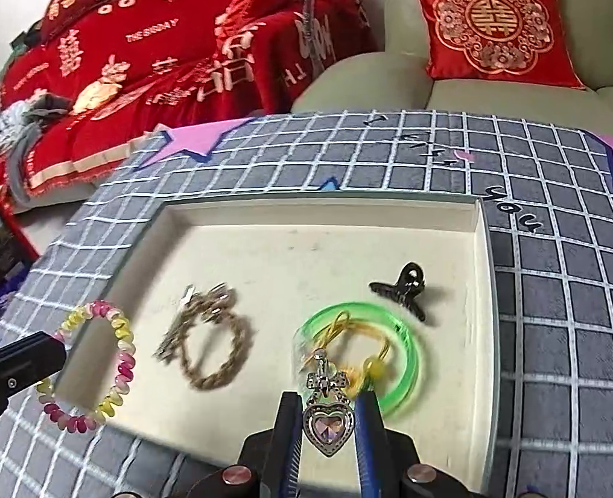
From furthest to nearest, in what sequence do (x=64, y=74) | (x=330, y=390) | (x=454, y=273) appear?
(x=64, y=74)
(x=454, y=273)
(x=330, y=390)

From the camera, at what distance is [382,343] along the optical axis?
0.719 feet

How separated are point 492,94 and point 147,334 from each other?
0.805 meters

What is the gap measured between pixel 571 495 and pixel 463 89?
2.718 feet

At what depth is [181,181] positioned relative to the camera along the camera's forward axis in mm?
435

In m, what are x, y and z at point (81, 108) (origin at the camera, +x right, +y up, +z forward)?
(-1.075, 0.722, 1.462)

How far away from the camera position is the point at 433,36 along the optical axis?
2.639 feet

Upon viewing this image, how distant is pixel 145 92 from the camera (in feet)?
3.752

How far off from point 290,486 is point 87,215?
49.5cm

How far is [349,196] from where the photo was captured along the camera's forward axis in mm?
289

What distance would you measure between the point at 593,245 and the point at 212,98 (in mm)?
912

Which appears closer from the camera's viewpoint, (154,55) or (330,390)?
(330,390)

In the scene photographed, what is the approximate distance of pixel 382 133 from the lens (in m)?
0.413

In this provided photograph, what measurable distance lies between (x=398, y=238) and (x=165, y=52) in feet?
5.293

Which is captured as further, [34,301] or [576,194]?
[34,301]

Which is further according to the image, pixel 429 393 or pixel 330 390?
pixel 429 393

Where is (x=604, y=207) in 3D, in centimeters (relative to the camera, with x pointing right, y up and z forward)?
(28.3, 5.5, 27.2)

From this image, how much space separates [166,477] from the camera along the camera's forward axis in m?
0.188

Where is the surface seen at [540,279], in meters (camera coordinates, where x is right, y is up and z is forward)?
(0.169, -0.016, 0.231)

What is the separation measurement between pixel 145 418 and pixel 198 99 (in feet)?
2.934

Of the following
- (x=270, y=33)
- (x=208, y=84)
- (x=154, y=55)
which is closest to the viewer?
(x=270, y=33)

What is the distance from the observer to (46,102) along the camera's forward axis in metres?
1.469

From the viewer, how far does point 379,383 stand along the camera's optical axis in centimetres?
19.8
